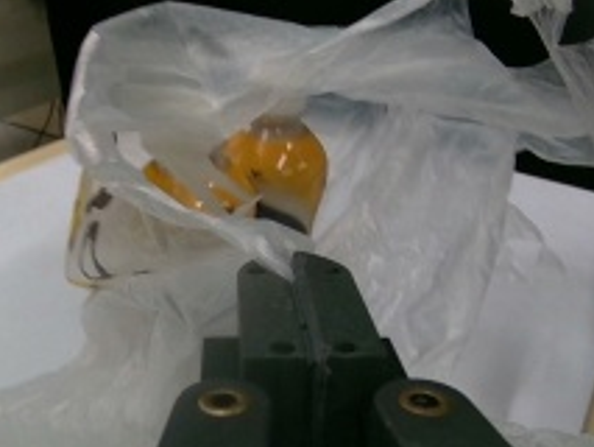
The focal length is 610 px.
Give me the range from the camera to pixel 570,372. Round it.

38 centimetres

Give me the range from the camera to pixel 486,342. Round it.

40 centimetres

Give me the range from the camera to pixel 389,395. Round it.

7 centimetres

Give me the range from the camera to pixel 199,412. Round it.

7 centimetres

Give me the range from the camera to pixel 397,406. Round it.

7 centimetres

